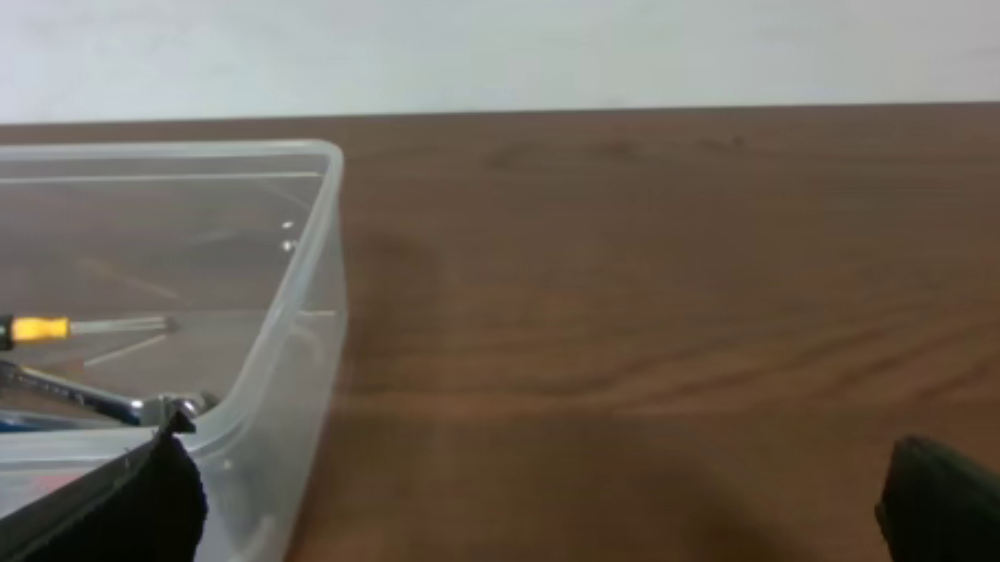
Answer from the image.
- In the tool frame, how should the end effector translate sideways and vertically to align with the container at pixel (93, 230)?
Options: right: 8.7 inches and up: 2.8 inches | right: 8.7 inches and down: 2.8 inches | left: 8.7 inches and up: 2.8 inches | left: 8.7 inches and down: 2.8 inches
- left: 8.7 inches and down: 2.8 inches
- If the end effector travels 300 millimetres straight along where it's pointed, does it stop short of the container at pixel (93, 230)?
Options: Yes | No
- No
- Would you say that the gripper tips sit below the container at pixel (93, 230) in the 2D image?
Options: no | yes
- yes
